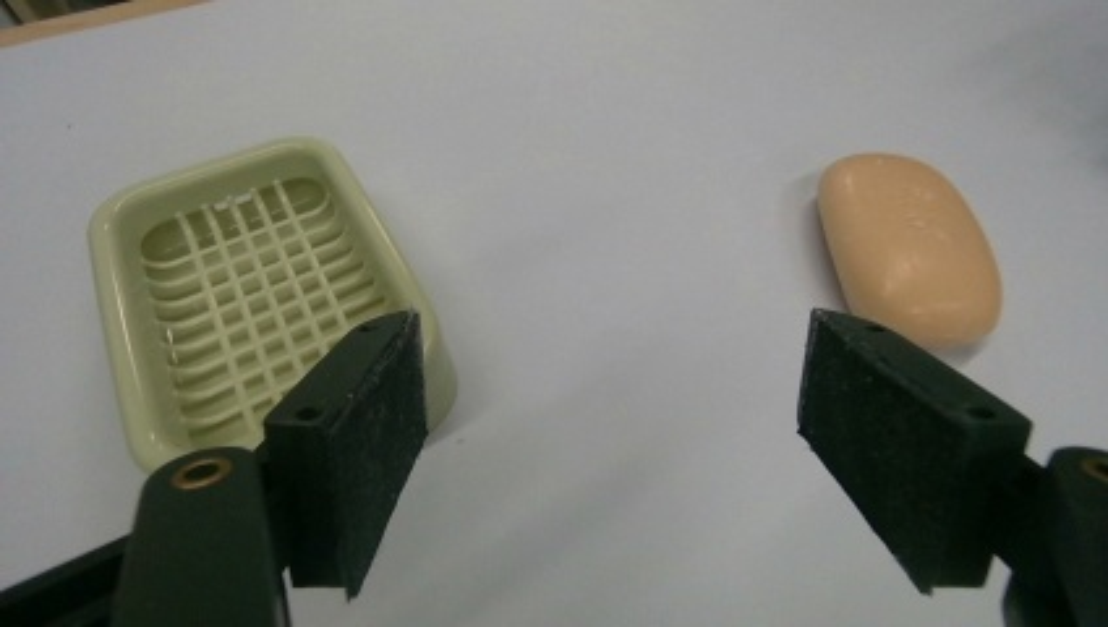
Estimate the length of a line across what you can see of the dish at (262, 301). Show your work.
True span: about 8.8 cm
Opposite edges: (104, 333), (410, 274)
Span in pixels = sqrt((410 - 104)^2 + (333 - 274)^2) = 312 px
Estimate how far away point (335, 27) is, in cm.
32.3
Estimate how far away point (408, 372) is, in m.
0.090
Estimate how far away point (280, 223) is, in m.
0.211
